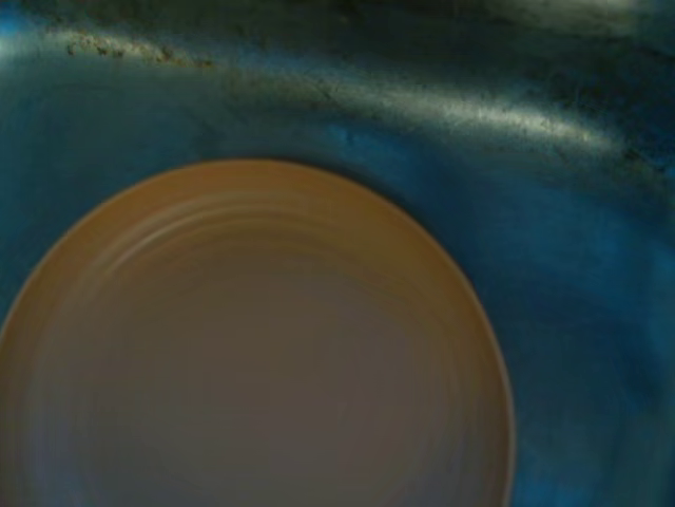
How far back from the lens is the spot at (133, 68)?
The camera is 28.0 centimetres from the spot at (133, 68).
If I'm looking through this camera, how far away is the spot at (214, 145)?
About 27.6 centimetres from the camera.
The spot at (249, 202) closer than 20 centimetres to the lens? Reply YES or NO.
NO.
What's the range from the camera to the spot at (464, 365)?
Maybe 24.9 centimetres.
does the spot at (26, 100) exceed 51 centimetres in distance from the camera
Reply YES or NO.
NO.
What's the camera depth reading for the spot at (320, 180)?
26.1 centimetres.
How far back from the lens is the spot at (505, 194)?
Looks like 26.0 centimetres.
